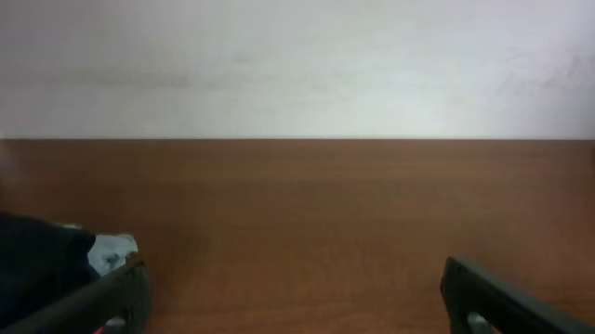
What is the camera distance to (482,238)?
0.45m

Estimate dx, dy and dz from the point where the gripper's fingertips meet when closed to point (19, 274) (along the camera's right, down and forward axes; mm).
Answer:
(-200, 43, 120)

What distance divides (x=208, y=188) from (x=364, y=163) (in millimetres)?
298

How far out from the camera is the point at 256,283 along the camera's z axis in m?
0.37

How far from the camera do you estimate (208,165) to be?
1.854ft

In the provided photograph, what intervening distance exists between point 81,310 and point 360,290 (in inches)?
13.75

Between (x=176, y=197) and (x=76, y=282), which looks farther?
(x=176, y=197)

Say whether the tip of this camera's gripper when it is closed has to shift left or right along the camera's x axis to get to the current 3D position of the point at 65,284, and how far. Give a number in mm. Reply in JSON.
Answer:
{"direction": "left", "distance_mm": 183}

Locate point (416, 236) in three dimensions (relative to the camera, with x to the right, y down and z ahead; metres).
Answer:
(0.176, 0.102, 0.448)

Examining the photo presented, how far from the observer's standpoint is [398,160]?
0.61m

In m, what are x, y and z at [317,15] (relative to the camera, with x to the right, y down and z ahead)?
(0.033, -0.270, 0.531)

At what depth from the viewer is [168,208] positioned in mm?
470

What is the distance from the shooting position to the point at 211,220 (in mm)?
454

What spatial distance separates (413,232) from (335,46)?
14.09 inches

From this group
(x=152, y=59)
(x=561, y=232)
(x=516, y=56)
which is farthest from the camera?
(x=516, y=56)

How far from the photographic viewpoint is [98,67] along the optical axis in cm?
55.2

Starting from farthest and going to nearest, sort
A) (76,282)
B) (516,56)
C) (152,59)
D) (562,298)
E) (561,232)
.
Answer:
(516,56)
(152,59)
(561,232)
(562,298)
(76,282)

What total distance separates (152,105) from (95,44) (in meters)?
0.14

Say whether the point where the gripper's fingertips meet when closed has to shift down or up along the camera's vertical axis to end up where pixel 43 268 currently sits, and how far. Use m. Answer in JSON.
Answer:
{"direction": "down", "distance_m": 0.043}

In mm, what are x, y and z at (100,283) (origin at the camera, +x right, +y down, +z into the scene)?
(-50, 29, 75)

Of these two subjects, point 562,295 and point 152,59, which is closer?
point 562,295

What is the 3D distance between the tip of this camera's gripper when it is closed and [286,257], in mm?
322

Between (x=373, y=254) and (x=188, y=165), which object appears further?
(x=188, y=165)

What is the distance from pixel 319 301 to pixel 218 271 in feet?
0.43

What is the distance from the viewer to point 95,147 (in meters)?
0.60

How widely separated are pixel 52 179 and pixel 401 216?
1.930 ft

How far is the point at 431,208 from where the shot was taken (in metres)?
0.50
